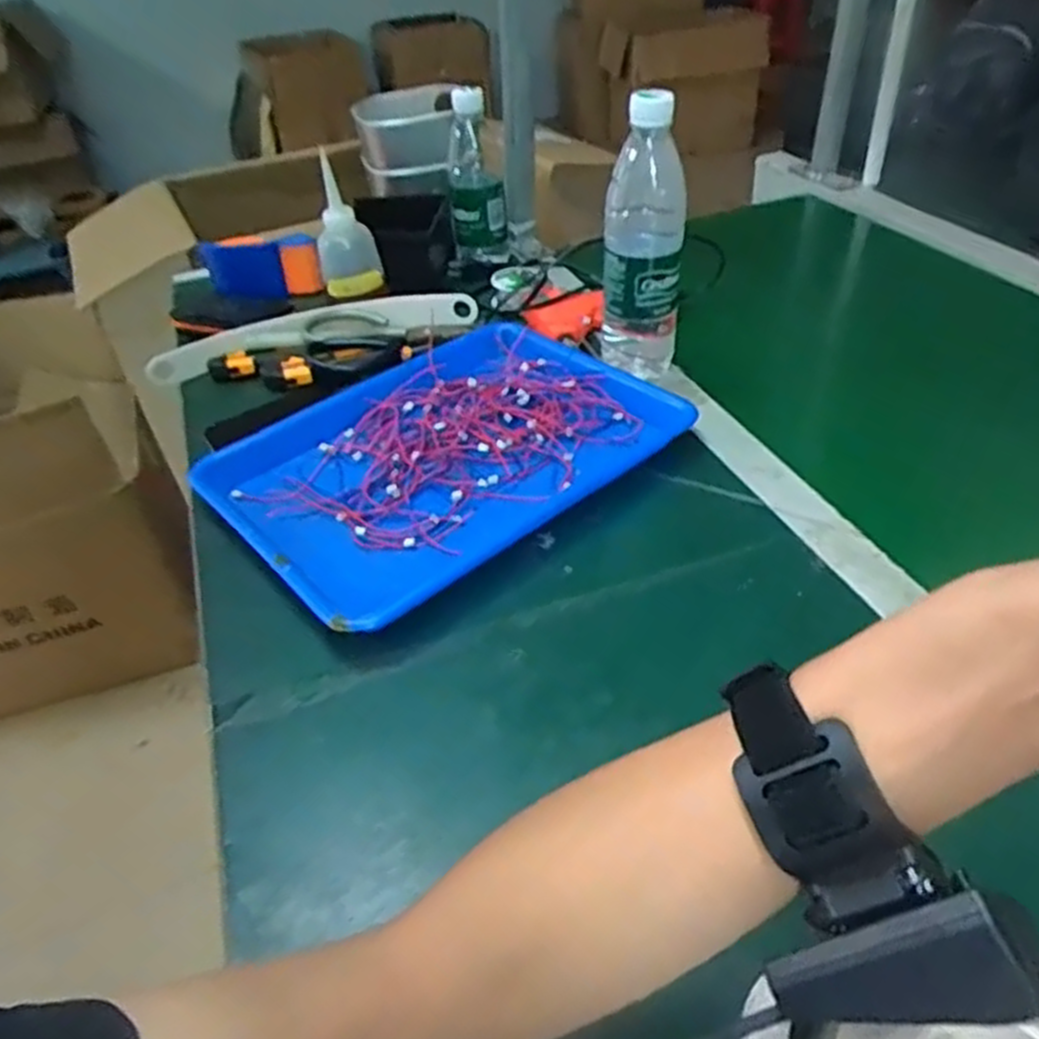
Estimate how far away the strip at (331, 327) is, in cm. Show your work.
Endpoints: (145, 367), (477, 304)
Real size ≈ 34.0 cm
Apparent size = √((477 − 145)² + (367 − 304)²) = 338 px
Focal length ≈ 800 px
Distance from the camera = focal length × real size ÷ apparent size = 800 × 34.0 ÷ 338 = 80.5 cm
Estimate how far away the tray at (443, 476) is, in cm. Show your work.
Endpoints: (192, 485), (694, 409)
Real size ≈ 40.8 cm
Apparent size = √((694 − 192)² + (485 − 409)²) = 508 px
Distance from the camera = focal length × real size ÷ apparent size = 800 × 40.8 ÷ 508 = 64.3 cm
